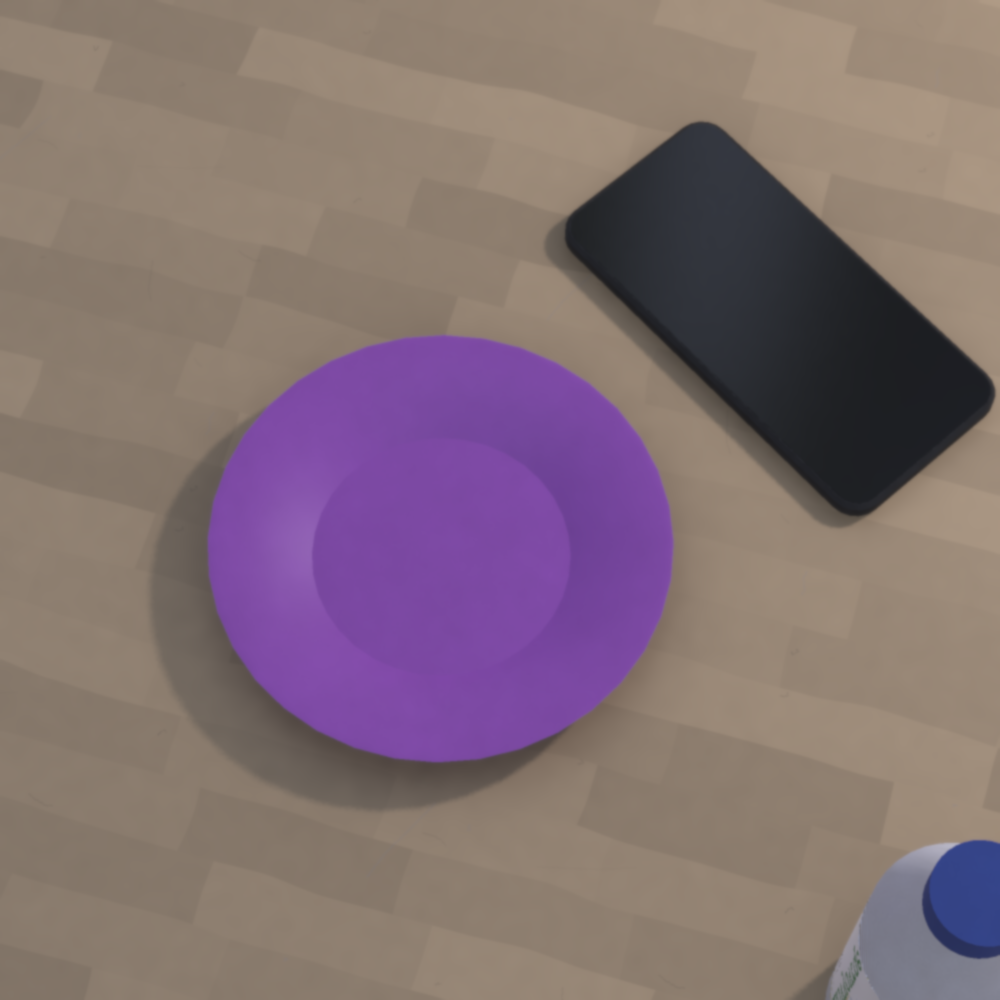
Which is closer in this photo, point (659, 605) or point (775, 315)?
point (659, 605)

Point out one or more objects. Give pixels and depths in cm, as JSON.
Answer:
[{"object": "phone", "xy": [780, 317], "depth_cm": 92.2}]

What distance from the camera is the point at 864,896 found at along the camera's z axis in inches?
33.13

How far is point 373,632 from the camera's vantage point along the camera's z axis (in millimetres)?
875

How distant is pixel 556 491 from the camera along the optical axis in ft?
2.94

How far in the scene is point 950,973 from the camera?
0.72 meters

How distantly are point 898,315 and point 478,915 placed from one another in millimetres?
265

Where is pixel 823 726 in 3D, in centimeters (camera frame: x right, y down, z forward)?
(10.9, 7.6, 86.6)

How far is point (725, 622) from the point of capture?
2.892 ft

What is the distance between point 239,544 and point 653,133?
0.748ft

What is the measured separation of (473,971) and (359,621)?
0.13 m

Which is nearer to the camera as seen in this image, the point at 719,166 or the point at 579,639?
the point at 579,639

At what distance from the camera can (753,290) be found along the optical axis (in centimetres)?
92.6

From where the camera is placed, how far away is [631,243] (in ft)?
3.06

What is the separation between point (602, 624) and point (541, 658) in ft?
0.08

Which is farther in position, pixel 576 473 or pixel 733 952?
pixel 576 473

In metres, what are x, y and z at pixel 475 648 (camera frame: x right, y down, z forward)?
(-0.008, 0.050, 0.873)

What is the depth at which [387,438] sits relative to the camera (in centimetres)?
90.4
